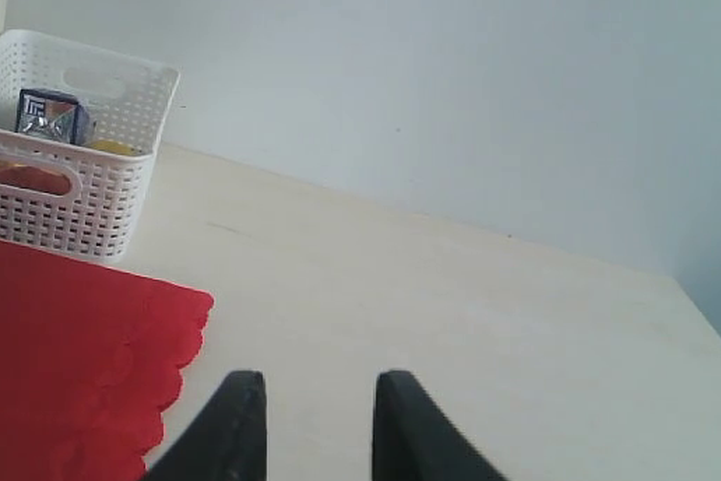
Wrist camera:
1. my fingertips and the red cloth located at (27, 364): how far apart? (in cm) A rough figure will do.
About 30 cm
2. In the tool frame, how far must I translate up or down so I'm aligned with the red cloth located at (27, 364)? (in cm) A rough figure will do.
13 cm down
